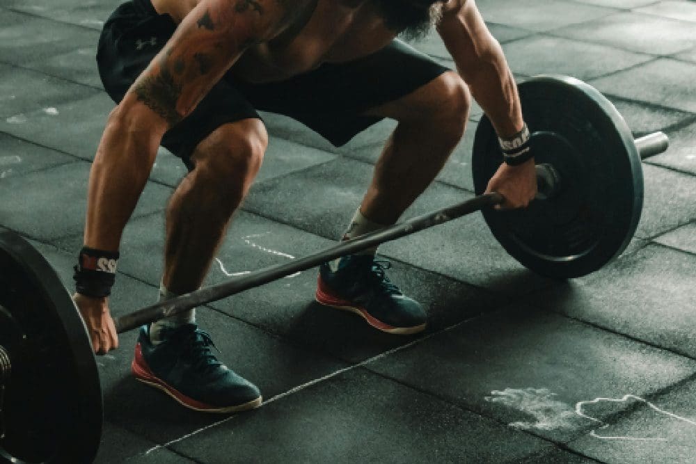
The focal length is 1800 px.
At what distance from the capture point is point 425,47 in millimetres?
8232

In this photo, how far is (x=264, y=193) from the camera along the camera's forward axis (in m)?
5.90

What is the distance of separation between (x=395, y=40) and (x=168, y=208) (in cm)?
84

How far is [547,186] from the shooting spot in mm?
4715

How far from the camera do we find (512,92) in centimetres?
438

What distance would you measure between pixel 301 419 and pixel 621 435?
679mm

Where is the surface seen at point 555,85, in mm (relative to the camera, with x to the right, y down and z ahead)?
(534, -377, 4639)

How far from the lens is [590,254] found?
183 inches

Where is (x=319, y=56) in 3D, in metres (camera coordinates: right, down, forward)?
(-0.06, -0.38, 3.89)

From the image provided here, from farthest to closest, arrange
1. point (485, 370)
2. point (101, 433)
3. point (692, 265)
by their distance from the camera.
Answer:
point (692, 265) > point (485, 370) > point (101, 433)

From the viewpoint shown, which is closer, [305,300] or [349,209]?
[305,300]

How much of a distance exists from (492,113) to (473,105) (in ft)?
9.06

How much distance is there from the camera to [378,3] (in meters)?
3.65

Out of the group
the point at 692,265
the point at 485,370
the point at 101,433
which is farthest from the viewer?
the point at 692,265

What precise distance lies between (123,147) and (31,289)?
1.06 feet

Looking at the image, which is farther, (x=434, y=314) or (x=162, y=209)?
(x=162, y=209)

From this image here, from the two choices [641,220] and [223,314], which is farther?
[641,220]

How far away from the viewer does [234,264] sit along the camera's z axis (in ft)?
16.6

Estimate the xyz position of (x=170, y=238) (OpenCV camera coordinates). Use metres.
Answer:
(-0.38, 0.01, 3.85)

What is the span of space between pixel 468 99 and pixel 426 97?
0.16m

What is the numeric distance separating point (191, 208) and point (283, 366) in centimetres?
60

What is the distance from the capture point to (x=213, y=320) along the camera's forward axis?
453cm

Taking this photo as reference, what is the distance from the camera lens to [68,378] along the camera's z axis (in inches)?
125
